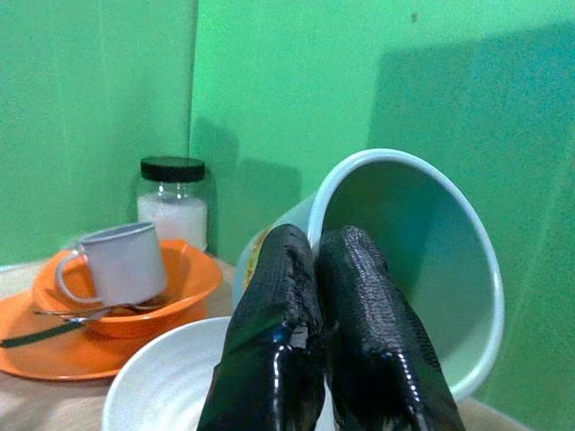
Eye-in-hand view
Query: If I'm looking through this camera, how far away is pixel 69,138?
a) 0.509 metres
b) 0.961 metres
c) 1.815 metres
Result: a) 0.509 metres
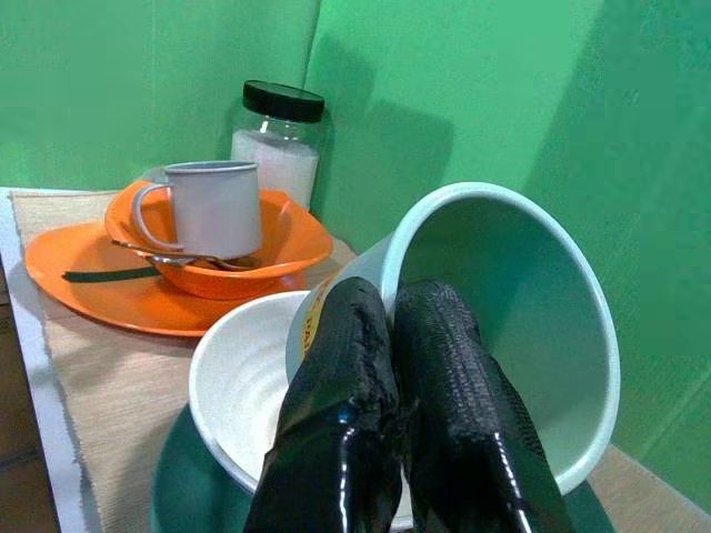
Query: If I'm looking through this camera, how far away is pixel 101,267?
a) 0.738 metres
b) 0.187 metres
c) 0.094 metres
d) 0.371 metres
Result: d) 0.371 metres
